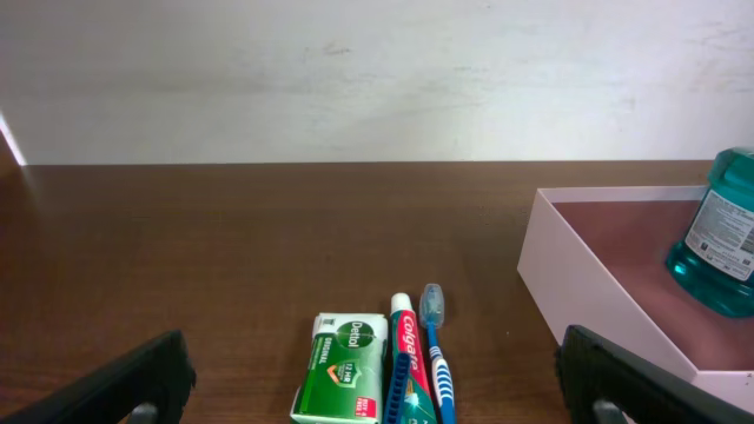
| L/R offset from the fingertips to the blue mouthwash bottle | Right by 0.289 meters |
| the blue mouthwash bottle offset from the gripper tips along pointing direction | 0.207 meters |
